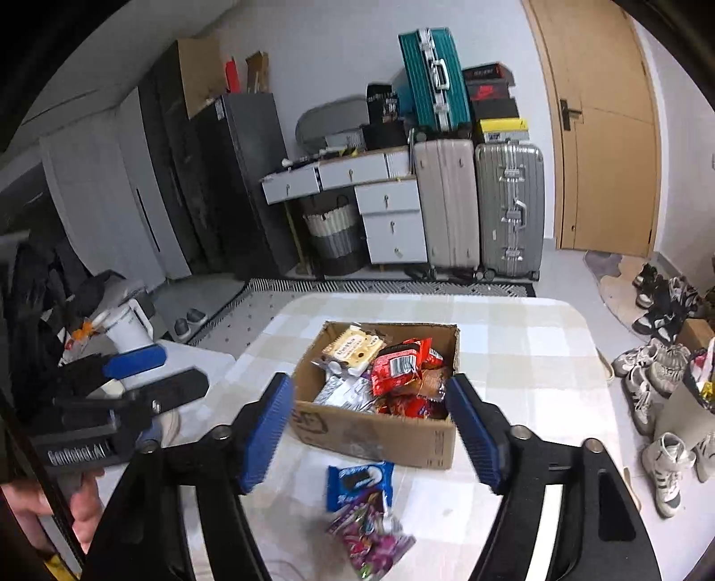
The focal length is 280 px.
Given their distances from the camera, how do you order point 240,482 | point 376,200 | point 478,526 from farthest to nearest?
1. point 376,200
2. point 478,526
3. point 240,482

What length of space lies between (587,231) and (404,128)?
1562mm

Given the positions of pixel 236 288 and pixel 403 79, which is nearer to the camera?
pixel 403 79

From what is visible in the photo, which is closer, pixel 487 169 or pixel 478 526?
pixel 478 526

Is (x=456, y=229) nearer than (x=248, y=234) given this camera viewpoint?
Yes

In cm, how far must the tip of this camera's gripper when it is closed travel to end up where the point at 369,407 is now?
20.8

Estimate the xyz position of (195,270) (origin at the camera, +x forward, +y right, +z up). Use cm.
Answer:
(252.3, -189.7, 42.7)

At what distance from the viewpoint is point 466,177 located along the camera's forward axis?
1.228 m

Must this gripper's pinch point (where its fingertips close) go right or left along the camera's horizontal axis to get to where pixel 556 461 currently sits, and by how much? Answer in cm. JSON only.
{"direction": "right", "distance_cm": 5.8}

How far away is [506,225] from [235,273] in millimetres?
2162

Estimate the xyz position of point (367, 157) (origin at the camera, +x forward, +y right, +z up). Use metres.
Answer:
(1.349, -0.014, 0.840)

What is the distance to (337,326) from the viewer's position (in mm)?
408

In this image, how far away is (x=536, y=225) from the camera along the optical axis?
1218 millimetres

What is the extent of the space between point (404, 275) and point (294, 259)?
3.099ft

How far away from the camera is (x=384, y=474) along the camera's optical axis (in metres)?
0.282

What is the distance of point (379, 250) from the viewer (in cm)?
169.9

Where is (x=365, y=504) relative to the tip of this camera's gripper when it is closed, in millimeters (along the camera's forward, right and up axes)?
(114, -6, -174)

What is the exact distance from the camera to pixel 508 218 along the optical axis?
49.52 inches

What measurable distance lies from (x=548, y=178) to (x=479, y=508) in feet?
6.788

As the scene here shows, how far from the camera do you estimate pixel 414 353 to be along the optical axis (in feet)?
1.067

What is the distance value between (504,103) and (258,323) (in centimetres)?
197.4

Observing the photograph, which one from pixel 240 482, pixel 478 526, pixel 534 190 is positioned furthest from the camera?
pixel 534 190

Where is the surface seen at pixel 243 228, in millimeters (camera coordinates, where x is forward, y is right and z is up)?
(1894, -977, 628)

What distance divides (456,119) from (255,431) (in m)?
1.561

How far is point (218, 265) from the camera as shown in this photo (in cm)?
234.3

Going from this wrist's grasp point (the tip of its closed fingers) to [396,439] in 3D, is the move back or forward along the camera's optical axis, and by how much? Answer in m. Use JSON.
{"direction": "forward", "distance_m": 0.127}

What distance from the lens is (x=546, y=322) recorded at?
43.9 centimetres
